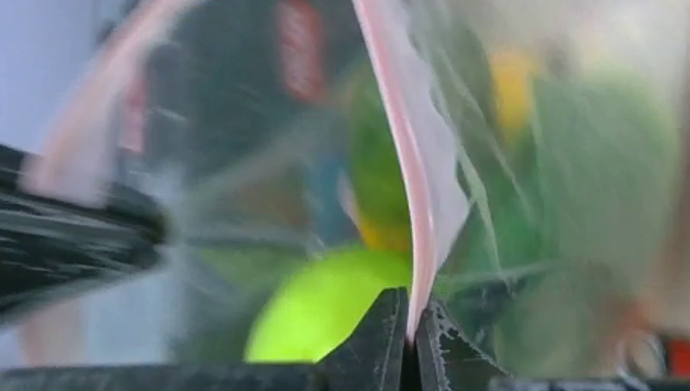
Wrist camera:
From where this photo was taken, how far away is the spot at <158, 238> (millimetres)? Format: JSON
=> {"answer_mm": 161}
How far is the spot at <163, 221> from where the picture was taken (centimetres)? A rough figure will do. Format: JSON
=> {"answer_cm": 16}
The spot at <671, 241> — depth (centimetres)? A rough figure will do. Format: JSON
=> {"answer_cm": 34}
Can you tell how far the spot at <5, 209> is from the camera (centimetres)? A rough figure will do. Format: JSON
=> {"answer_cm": 15}
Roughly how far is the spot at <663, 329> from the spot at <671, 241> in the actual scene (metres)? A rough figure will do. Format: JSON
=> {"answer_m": 0.05}
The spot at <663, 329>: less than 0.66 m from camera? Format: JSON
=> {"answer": true}
